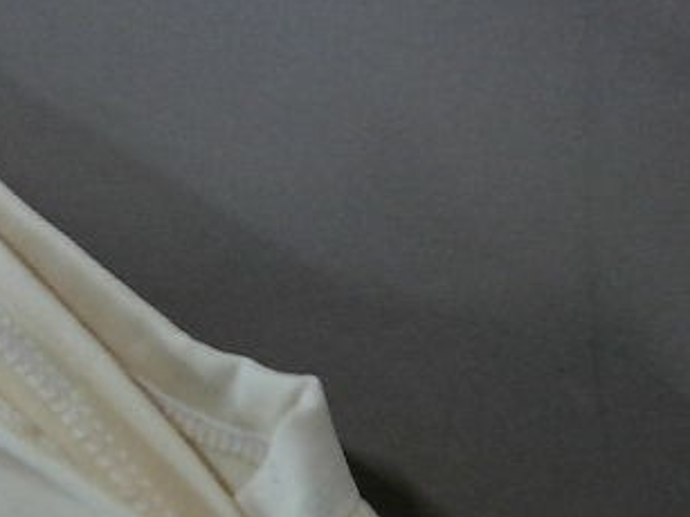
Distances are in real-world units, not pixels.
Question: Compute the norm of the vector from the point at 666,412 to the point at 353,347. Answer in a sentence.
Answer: A string stretched from the point at 666,412 to the point at 353,347 would measure 5.7 cm.

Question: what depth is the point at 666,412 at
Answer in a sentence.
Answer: Seen from the camera, the point at 666,412 lies at a depth of 17.9 cm.

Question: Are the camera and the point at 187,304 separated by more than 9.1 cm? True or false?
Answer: true

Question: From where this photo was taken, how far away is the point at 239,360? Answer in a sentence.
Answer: The point at 239,360 has a depth from the camera of 19.5 cm.

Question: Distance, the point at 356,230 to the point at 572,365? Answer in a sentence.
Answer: Between the point at 356,230 and the point at 572,365, the distance is 4.7 cm.

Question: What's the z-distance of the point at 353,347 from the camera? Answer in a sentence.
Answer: From the lens, the point at 353,347 is about 19.5 cm away.

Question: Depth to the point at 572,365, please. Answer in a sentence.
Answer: Seen from the camera, the point at 572,365 lies at a depth of 18.4 cm.

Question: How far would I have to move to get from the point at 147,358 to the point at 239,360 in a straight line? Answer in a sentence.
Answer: The direct distance between the point at 147,358 and the point at 239,360 works out to 1.8 cm.

